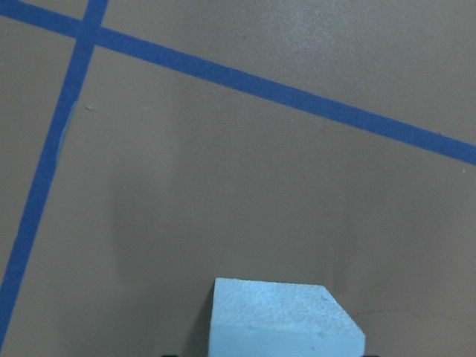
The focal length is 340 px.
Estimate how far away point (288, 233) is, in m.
0.187
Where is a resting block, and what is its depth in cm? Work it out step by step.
Location: (262, 319)
Opposite edges: (211, 317), (349, 317)
Apparent span = 349 - 211 = 138 px
Real span ≈ 5.9 cm
Depth = focal length × real span / apparent span = 340 × 5.9 / 138 = 14.5 cm
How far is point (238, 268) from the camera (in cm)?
18.7
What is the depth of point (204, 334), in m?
0.188
